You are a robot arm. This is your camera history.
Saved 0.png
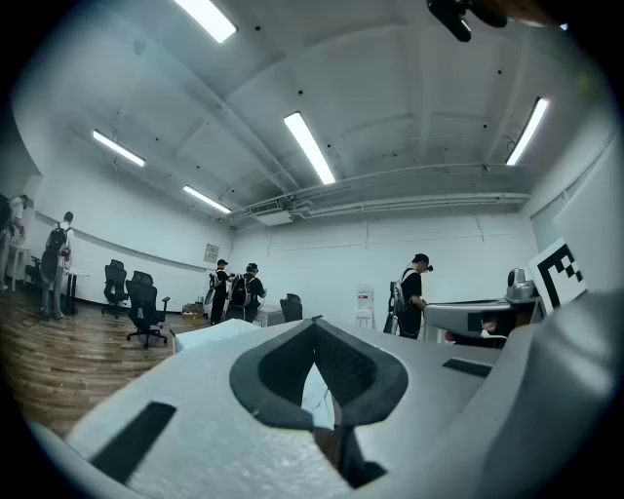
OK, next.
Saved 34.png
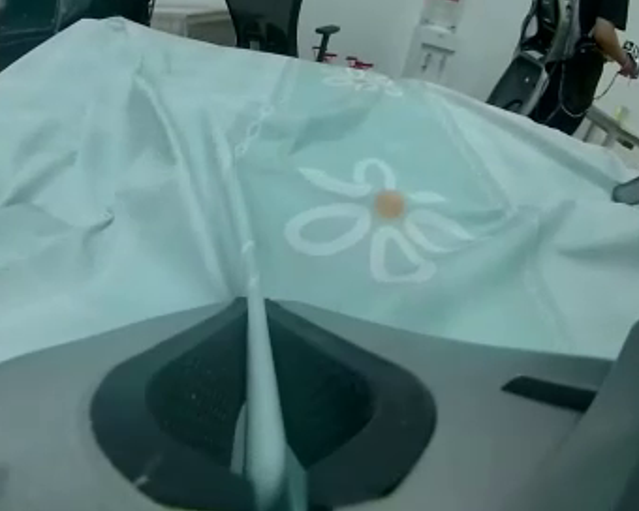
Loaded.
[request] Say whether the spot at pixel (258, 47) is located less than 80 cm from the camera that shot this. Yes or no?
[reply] No
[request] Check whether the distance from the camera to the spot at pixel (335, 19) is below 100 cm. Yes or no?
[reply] No
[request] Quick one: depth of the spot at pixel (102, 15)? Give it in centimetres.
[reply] 42
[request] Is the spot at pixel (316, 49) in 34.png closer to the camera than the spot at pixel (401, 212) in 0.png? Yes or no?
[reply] Yes
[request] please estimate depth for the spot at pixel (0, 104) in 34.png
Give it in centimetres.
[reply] 18
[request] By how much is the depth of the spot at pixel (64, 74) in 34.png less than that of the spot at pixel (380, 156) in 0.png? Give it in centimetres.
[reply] 226
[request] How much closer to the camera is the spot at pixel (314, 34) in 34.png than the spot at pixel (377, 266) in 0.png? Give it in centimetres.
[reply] 95
